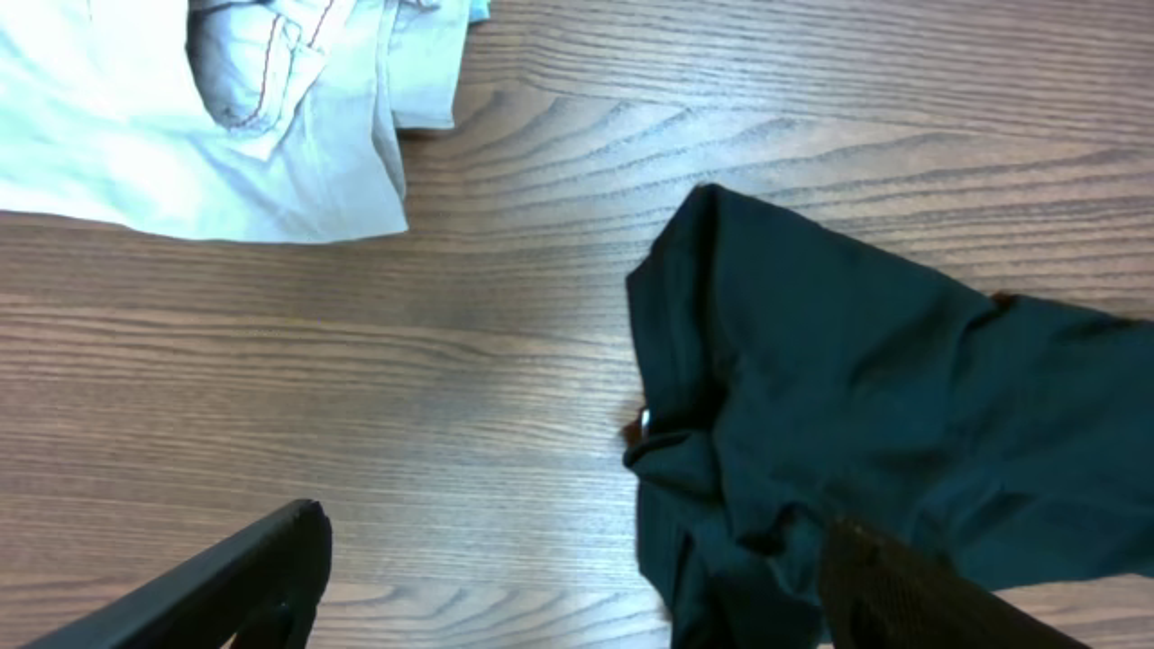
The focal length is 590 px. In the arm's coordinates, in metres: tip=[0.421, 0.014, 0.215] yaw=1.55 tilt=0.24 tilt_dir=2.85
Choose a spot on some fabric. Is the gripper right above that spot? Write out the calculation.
Fabric: at (884, 397)
Spot straight below the gripper: (551, 293)
Offset right in the image ~ 0.185 m
Offset up in the image ~ -0.056 m
Image right, in the arm's axes = (cos(yaw), sin(yaw)) = (cos(1.55), sin(1.55)) = (0.021, 1.000)
Image up, in the arm's axes = (-sin(yaw), cos(yaw)) = (-1.000, 0.021)
Move = offset right * image right + offset up * image up = 0.185 * (0.021, 1.000) + (-0.056) * (-1.000, 0.021) = (0.060, 0.184) m
Goal = tip + move = (0.421, 0.014) + (0.060, 0.184) = (0.481, 0.198) m
Distance to move = sqrt(0.060**2 + 0.184**2) = 0.194 m
Lined up (within 0.02 m)? 0.194 >= 0.02, so no
